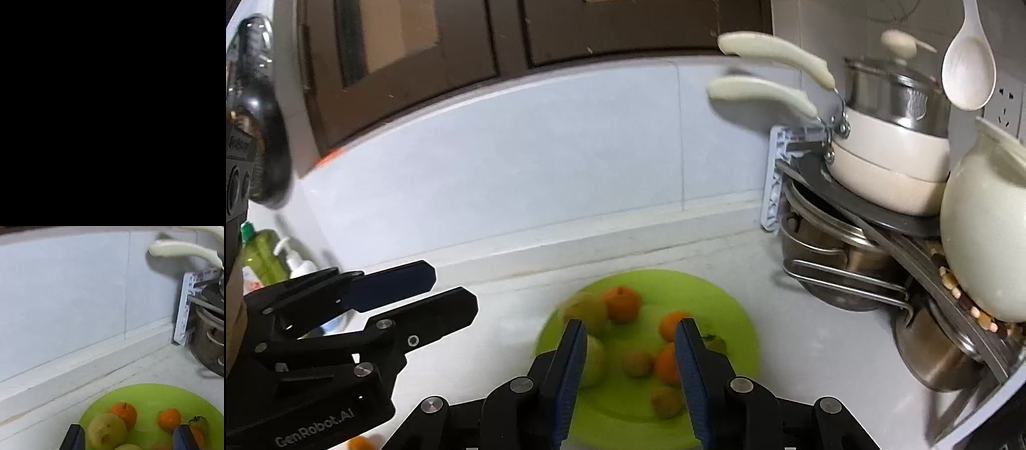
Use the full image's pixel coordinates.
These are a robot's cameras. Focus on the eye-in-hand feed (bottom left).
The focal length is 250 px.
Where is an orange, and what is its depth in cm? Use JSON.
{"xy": [125, 412], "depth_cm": 32.9}
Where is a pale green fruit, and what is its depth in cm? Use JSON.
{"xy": [107, 431], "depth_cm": 28.5}
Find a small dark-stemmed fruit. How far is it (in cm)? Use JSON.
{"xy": [199, 425], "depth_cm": 32.7}
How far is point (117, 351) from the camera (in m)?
0.45
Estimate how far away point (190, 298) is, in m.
0.46
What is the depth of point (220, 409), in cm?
39.6
